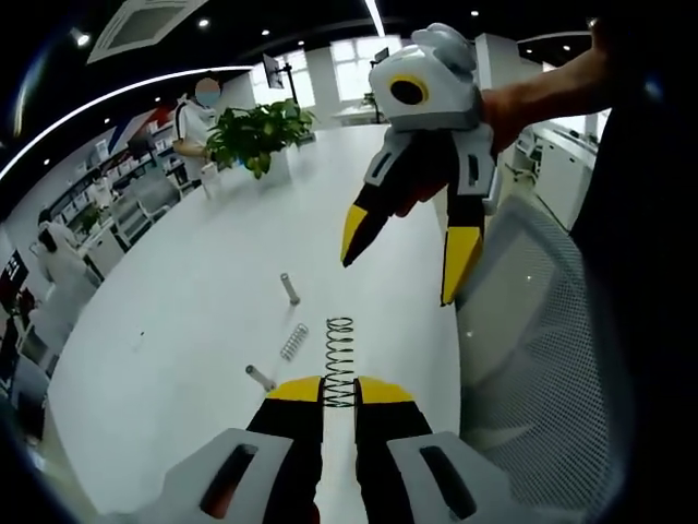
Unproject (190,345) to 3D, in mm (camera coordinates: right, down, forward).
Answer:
(-261, 125, 318)

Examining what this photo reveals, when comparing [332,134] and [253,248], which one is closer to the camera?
[253,248]

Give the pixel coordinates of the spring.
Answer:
(339, 355)

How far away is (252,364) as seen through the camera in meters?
0.29

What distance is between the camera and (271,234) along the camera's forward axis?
52.2 centimetres

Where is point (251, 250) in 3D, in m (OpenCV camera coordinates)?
(-0.204, -0.049, 0.486)

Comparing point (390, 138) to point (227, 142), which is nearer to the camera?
point (390, 138)

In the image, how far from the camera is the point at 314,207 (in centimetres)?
58.0

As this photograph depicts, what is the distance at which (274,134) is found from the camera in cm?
61.6

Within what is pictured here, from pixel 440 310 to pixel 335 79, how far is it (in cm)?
554.8

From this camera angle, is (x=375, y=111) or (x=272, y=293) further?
(x=375, y=111)

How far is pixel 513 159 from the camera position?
225.7 centimetres

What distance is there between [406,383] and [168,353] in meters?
0.39

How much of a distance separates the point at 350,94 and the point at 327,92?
20.54 inches

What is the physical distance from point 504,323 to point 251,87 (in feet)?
20.05

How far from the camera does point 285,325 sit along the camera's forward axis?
328mm

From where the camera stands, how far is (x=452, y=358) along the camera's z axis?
0.822 feet

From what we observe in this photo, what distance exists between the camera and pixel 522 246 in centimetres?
22.2
